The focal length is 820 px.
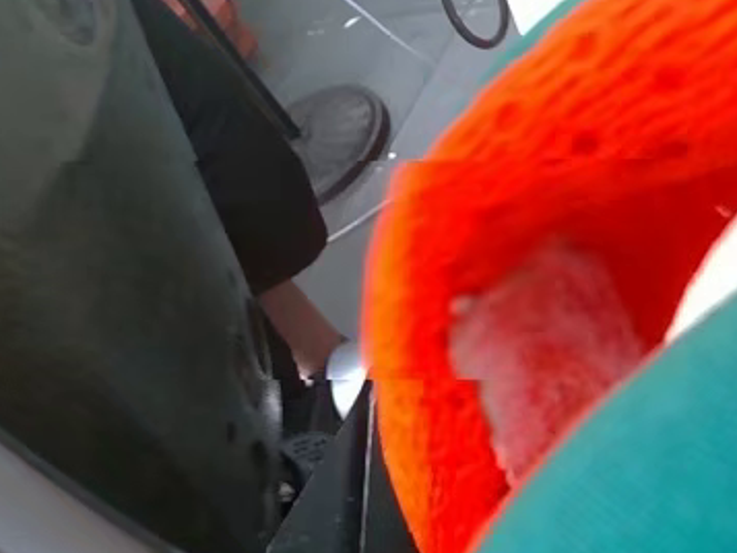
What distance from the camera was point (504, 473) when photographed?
0.211 feet

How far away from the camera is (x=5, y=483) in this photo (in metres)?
0.153

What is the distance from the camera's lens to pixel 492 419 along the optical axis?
6.4 centimetres

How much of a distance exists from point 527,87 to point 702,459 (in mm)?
28

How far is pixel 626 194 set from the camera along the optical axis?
0.061 m

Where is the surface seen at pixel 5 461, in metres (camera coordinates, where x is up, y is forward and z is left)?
(-0.034, 0.151, 0.066)

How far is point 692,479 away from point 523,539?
0.012 meters

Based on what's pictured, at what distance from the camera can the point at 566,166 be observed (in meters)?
0.060

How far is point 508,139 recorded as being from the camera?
59 millimetres

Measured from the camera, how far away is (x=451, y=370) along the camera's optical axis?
6.4 cm

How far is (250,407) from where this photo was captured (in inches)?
9.79

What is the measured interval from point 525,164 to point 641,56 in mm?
11

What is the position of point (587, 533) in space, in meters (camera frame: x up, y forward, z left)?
(-0.016, 0.051, -0.014)

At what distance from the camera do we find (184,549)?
0.668 ft

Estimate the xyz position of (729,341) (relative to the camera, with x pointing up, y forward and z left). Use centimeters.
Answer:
(-0.4, 4.8, -2.2)
